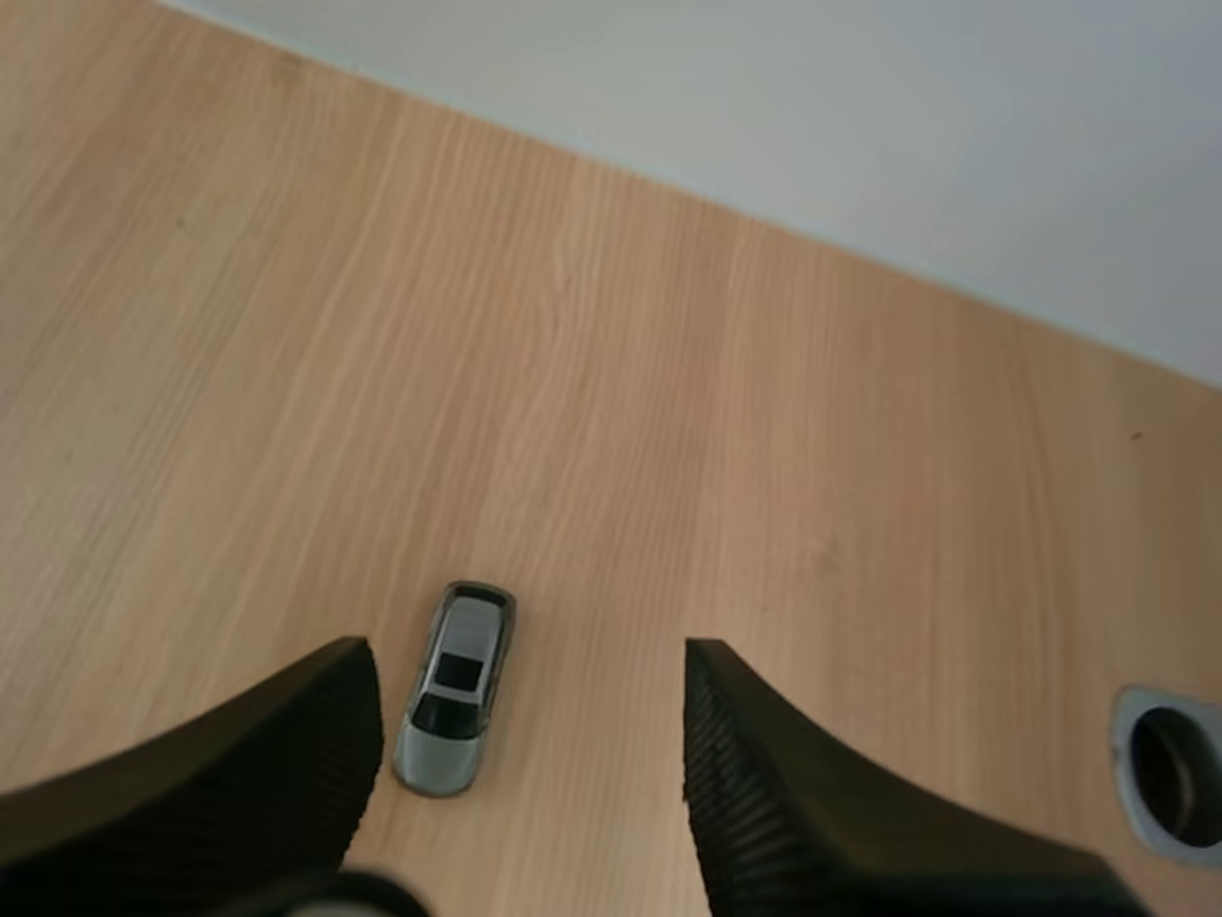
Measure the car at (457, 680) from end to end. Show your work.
True span ≈ 6.6 cm
Opposite edges: (425, 793), (486, 585)
Span in pixels = sqrt((486 - 425)^2 + (793 - 585)^2) = 217 px
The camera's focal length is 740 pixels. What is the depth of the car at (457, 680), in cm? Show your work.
Distance from the camera = focal length * true span / span in pixels = 740 * 6.6 / 217 = 22.5 cm
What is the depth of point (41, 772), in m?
0.21
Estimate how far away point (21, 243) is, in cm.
26.1
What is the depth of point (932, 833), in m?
0.06
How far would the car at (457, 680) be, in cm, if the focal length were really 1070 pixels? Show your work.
Distance from the camera = focal length * true span / span in pixels = 1070 * 6.6 / 217 = 32.5 cm
